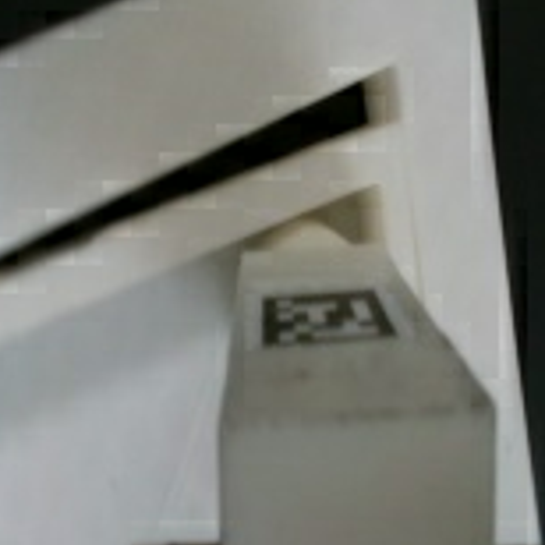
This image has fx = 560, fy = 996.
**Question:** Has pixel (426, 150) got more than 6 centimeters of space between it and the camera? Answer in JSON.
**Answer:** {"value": true}

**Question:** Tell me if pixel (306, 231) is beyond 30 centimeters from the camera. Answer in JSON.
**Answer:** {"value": false}

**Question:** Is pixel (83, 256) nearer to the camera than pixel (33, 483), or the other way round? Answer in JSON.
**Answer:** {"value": "pixel (83, 256)"}

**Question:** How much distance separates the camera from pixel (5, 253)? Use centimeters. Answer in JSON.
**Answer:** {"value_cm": 11.7}

